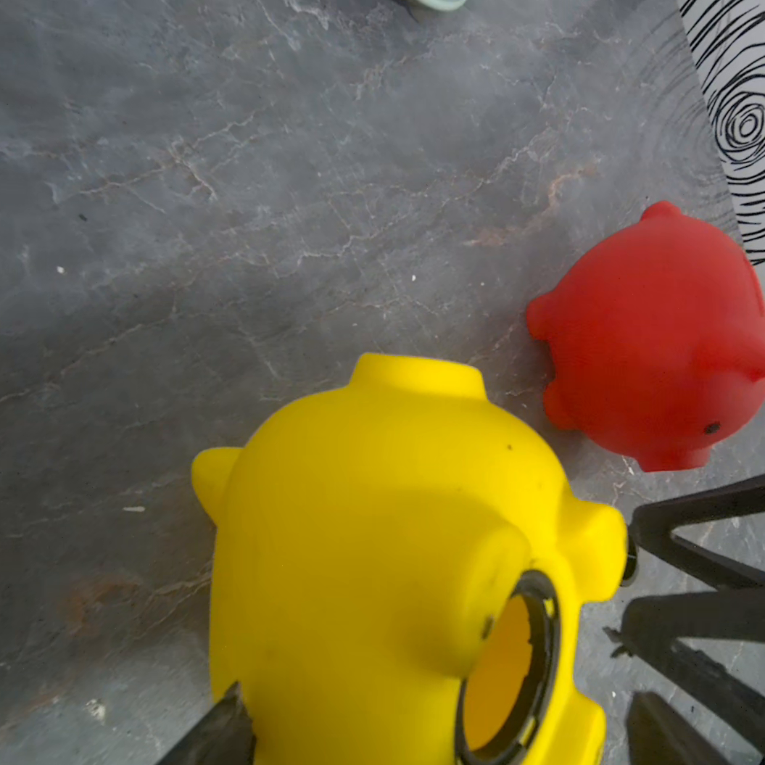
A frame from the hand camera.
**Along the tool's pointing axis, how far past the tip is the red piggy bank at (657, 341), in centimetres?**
14.8

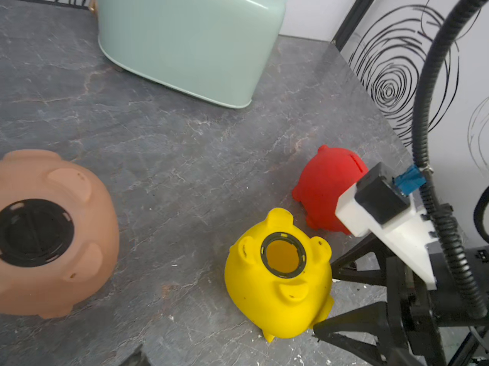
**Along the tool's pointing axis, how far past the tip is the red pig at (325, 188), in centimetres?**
26.1

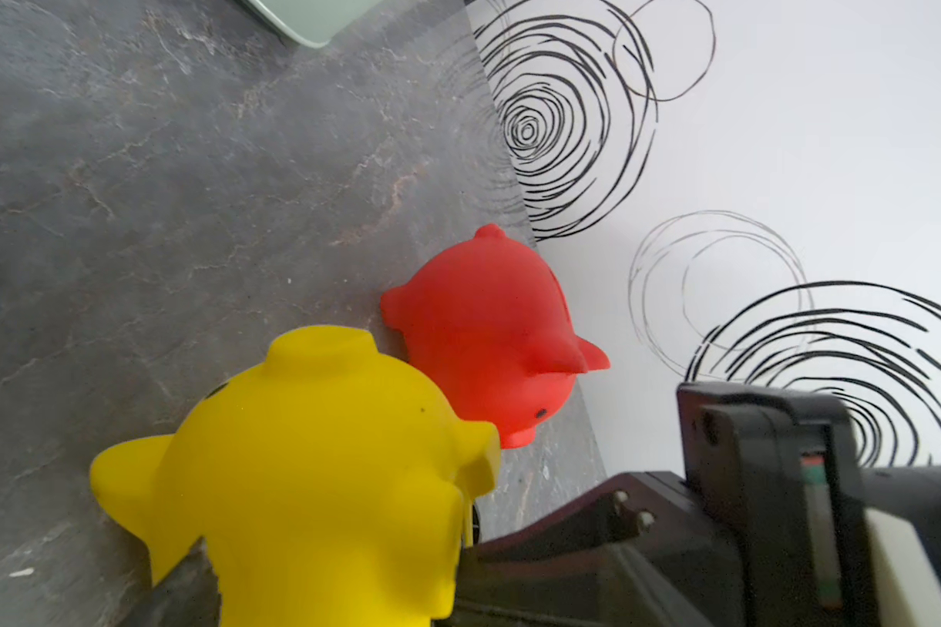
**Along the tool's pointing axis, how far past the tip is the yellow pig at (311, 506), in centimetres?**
2.3

